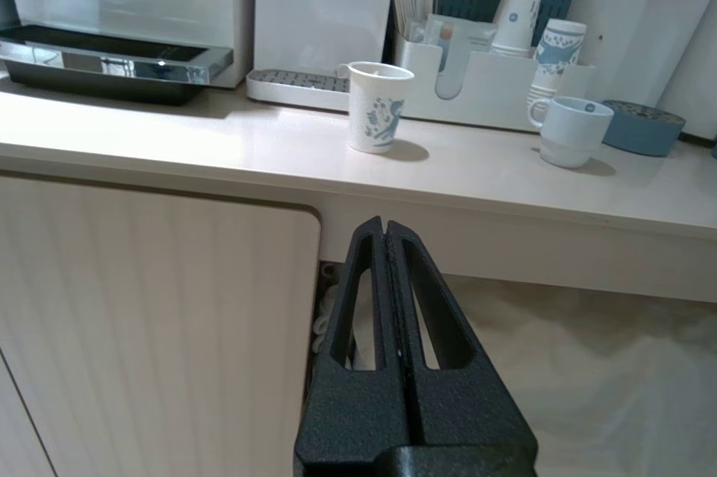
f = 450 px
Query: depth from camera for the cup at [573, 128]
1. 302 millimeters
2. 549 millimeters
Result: 2
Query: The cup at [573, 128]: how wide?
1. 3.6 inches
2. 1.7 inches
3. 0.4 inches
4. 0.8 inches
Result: 1
